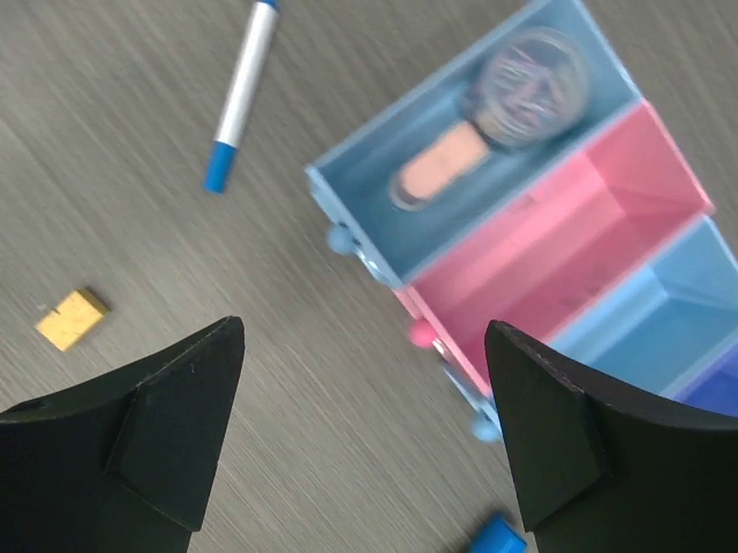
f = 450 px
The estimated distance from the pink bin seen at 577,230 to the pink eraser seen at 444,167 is 12 centimetres.
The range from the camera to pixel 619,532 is 7 centimetres.
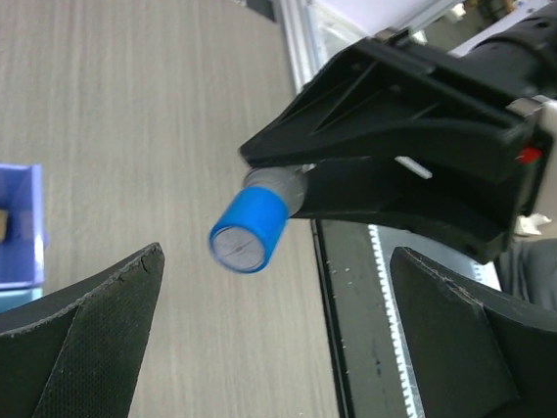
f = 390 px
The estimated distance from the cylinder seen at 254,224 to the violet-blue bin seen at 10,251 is 21 centimetres.
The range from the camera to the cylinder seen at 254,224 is 16 centimetres.
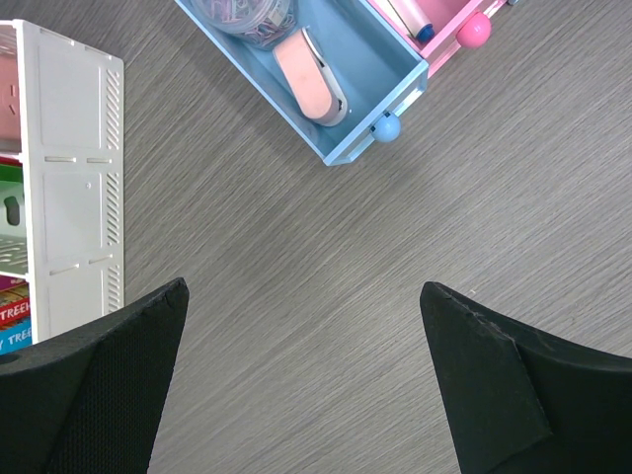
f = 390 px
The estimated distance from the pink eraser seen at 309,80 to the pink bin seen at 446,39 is 9 centimetres.
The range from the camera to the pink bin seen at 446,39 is 20 centimetres.
